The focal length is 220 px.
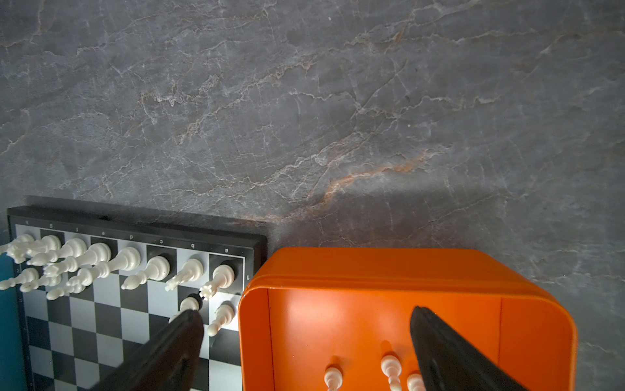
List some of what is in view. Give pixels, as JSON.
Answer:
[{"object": "orange tray", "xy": [405, 267]}]

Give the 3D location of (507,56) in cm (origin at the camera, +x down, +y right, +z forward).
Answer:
(-8.8, 13.8, 14.9)

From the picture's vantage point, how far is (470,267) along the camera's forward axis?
139mm

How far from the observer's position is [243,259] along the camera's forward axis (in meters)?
0.183

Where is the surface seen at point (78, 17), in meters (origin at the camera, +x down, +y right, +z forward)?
(-0.156, -0.213, 0.205)

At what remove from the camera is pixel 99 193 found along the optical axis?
223 mm

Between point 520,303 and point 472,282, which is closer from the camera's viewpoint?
point 472,282

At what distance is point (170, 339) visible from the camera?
0.074m

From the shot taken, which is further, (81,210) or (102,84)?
(81,210)

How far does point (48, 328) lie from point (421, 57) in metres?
0.433

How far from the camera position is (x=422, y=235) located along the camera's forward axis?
171 millimetres

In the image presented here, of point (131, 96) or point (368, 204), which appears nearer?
point (368, 204)

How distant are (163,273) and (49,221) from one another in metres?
0.138

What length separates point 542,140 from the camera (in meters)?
0.150

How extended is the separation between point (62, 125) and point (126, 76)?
0.299 feet

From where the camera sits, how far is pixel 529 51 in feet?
0.480

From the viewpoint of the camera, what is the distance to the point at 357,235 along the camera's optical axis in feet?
0.591

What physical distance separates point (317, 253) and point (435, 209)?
0.096 meters
